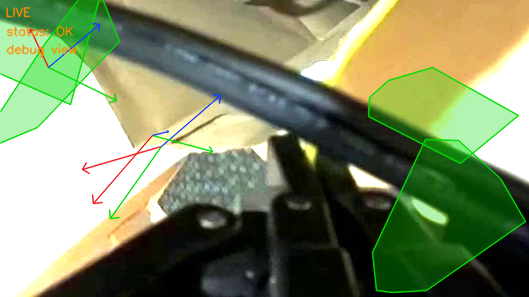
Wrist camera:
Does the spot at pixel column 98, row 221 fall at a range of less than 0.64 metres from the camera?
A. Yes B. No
B

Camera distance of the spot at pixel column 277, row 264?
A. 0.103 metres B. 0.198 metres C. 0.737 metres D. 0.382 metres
A

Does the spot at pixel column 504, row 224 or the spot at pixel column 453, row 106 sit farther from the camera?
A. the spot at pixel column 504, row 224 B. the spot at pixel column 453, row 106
B

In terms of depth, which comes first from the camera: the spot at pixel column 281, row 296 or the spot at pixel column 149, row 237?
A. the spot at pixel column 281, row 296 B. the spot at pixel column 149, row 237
A

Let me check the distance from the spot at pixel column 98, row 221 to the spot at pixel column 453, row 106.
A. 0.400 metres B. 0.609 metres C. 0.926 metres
C

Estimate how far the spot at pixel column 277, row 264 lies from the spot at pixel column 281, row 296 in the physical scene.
0.008 metres

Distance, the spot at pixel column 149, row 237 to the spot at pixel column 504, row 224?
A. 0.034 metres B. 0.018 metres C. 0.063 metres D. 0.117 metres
C

